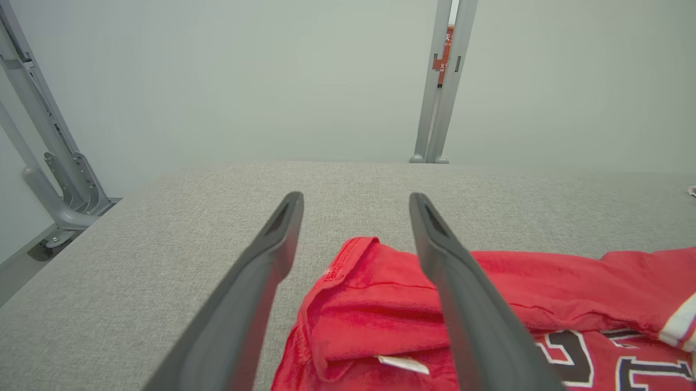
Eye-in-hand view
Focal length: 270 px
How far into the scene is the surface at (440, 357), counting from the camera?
around 16.9 cm

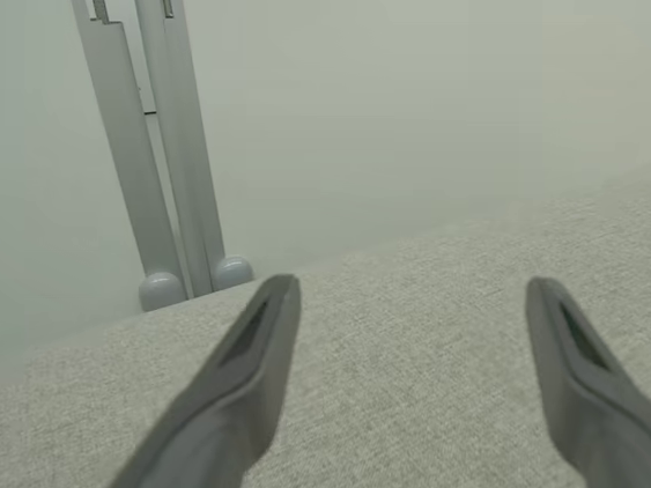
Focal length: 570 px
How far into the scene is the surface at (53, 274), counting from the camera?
around 53.4 cm

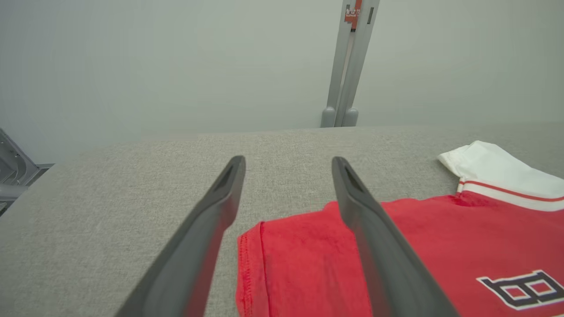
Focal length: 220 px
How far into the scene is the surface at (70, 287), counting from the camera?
around 16.9 cm

